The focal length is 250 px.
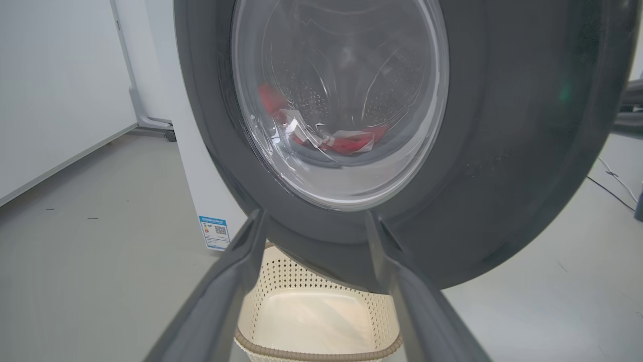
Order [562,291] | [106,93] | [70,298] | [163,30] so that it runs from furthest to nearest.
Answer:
[106,93]
[562,291]
[70,298]
[163,30]

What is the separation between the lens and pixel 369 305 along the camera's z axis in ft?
1.416

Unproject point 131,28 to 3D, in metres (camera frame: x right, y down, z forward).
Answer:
(-0.670, -0.570, 0.818)

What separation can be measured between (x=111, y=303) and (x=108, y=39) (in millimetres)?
888

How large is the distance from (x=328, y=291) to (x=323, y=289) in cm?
1.0

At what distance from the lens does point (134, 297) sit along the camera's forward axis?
440 millimetres

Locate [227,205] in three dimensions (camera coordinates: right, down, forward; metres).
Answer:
(-0.181, 0.029, 0.464)

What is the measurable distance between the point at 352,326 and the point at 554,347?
434 mm

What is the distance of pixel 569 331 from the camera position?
0.502 m

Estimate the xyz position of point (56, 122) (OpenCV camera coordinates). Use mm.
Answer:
(-804, -206, 691)

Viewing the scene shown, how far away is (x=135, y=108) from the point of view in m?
0.990

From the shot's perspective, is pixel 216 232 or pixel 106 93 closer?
pixel 216 232

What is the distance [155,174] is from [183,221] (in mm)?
254

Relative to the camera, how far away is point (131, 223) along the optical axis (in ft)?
1.849

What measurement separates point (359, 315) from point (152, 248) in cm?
46.2

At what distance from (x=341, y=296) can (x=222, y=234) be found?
27.9 centimetres

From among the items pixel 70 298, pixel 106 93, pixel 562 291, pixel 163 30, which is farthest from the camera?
pixel 106 93

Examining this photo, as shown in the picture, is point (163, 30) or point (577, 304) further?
point (577, 304)

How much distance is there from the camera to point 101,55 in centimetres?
78.5

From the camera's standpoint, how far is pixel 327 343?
0.426 m

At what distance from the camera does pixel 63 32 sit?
64.6cm

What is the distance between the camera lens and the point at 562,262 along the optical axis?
66.2 cm

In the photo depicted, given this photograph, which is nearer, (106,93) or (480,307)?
(480,307)
